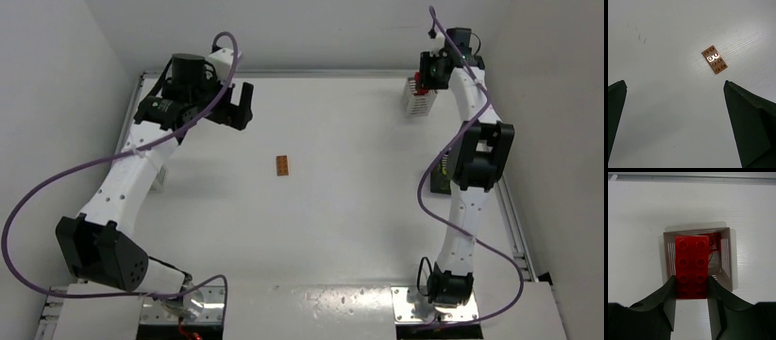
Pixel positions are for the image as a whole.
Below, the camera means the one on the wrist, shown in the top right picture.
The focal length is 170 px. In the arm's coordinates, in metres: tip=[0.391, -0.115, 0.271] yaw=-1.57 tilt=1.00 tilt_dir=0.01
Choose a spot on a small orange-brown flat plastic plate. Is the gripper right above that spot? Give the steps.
Small orange-brown flat plastic plate: at (715, 59)
Where the gripper would land: (680, 85)
Error right in the picture ≈ 0.084 m
Error up in the picture ≈ 0.061 m
Picture right, in the arm's axes = (cos(yaw), sin(yaw)) = (cos(-1.57), sin(-1.57)) = (0.001, -1.000)
Picture up, in the arm's axes = (-sin(yaw), cos(yaw)) = (1.000, 0.001)
Move = error right * picture right + error up * picture up = 0.084 * (0.001, -1.000) + 0.061 * (1.000, 0.001) = (0.061, -0.084) m
New position = tip + move = (0.391, -0.115) + (0.061, -0.084) = (0.452, -0.199) m
Distance to move = sqrt(0.061^2 + (-0.084)^2) = 0.104 m
Lined up (within 0.02 m)? 0.104 >= 0.02, so no
